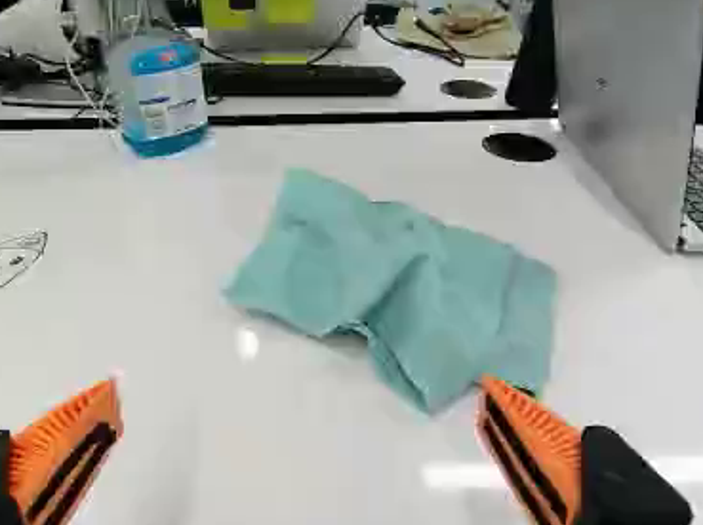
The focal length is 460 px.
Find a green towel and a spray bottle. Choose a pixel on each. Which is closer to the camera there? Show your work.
Green towel: pixel (452, 311), depth ≈ 29.7 cm
Spray bottle: pixel (155, 78), depth ≈ 51.2 cm
Depths: 29.7 < 51.2
Closer: green towel
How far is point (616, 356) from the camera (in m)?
0.312
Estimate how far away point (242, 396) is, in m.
0.288
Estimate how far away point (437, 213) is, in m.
0.460
